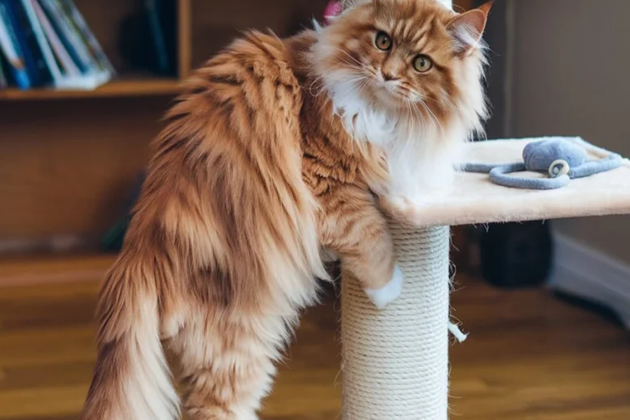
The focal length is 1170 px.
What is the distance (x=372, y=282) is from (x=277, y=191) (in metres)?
0.23

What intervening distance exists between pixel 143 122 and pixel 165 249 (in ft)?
5.89

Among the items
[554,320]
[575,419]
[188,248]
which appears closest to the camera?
[188,248]

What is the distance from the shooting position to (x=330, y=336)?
9.30 ft

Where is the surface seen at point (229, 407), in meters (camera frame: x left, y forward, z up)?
(0.13, 1.76, -0.30)

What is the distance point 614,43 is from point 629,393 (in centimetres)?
89

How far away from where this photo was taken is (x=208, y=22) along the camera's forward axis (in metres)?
3.44

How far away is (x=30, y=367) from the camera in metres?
2.64

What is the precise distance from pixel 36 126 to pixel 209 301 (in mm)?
1806

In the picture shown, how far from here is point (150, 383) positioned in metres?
1.66

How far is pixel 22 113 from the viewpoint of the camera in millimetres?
3345

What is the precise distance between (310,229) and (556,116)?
1579mm

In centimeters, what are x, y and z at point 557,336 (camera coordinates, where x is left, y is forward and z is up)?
(-58, 281, -30)

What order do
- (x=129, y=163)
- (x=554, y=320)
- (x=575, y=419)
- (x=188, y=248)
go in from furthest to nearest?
(x=129, y=163)
(x=554, y=320)
(x=575, y=419)
(x=188, y=248)

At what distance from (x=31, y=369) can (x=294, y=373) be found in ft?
1.95

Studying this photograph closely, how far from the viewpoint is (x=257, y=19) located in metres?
3.47

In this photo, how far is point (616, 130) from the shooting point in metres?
2.90

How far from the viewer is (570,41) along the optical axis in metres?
3.06

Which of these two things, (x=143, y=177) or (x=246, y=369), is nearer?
(x=246, y=369)

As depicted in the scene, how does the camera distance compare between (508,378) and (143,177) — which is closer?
(508,378)

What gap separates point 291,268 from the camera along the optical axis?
1721 mm

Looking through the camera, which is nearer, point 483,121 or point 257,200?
point 257,200

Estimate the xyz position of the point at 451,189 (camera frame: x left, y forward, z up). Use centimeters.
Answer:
(-21, 179, 3)
